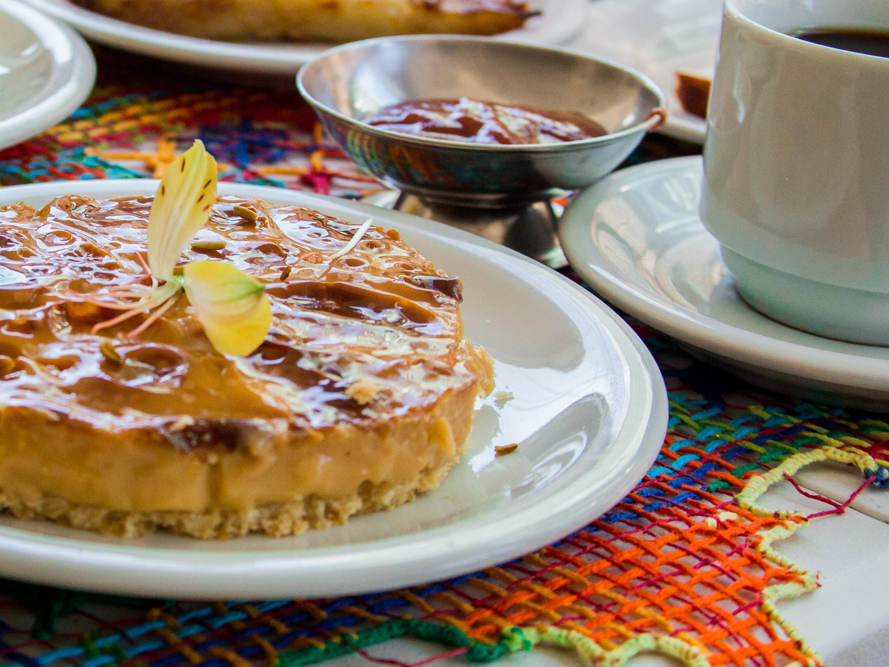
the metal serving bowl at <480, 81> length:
9.1 cm
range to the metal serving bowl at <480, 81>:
53.9 cm
